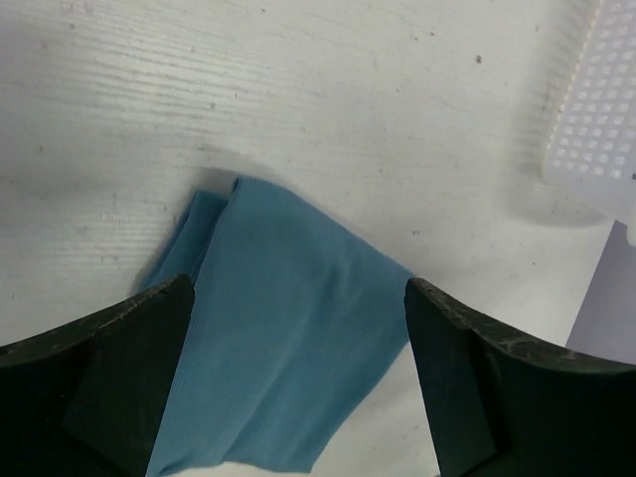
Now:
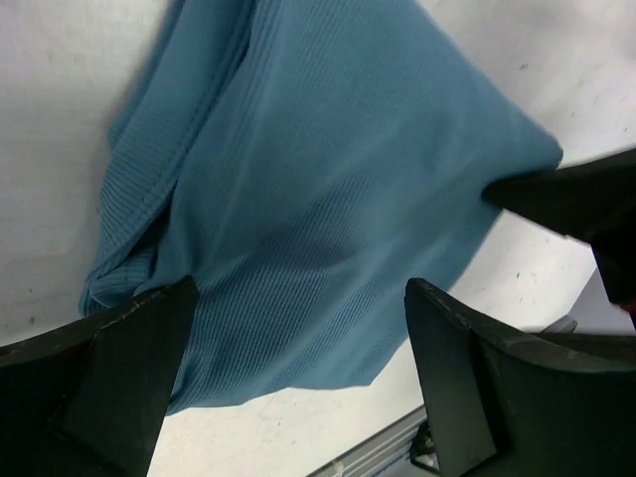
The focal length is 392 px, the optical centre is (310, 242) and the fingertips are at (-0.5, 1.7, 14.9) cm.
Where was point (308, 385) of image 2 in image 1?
[253, 462]
